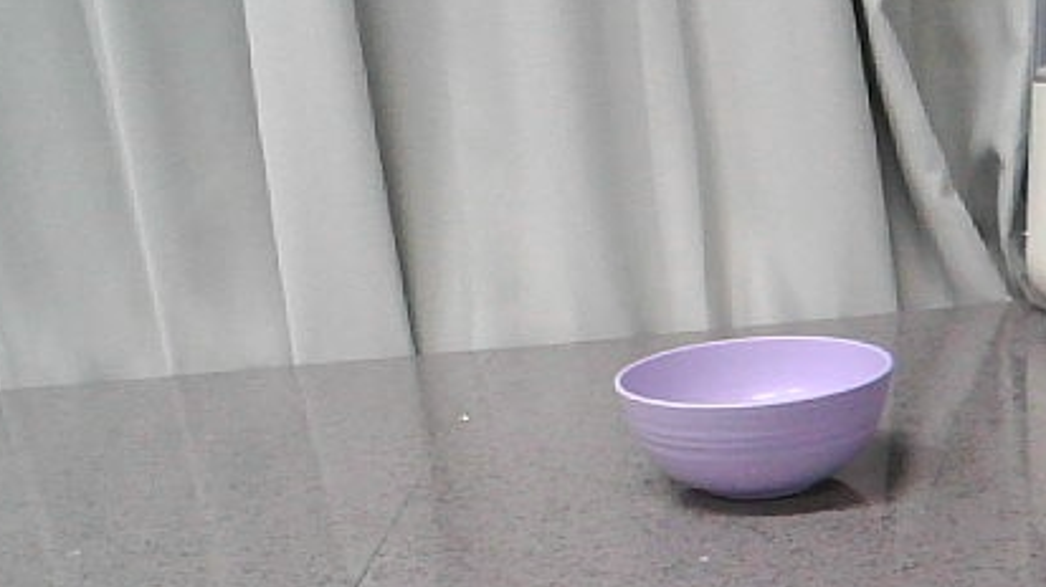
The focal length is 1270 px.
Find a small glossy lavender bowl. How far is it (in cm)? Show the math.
Position in the image: (750, 418)
Edge pixels: (626, 417), (880, 417)
Apparent span = 880 - 626 = 254 px
Physical span ≈ 11.7 cm
Distance from the camera = focal length × physical span / apparent span = 1270 × 11.7 / 254 = 58.5 cm
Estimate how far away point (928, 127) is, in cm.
96.0
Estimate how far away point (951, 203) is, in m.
0.979
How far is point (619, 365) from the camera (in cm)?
91.1
